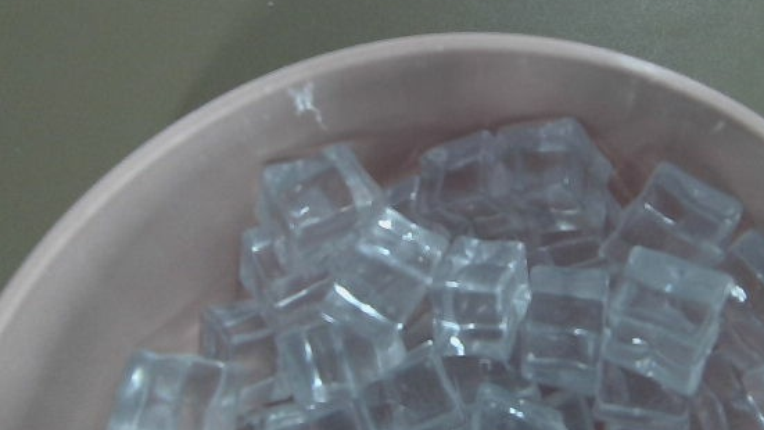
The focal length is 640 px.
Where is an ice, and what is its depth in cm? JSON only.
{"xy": [174, 414], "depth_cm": 15.3}
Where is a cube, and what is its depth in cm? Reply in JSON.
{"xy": [479, 293], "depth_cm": 15.9}
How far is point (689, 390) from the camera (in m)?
0.143
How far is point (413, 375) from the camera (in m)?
0.161
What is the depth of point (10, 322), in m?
0.113
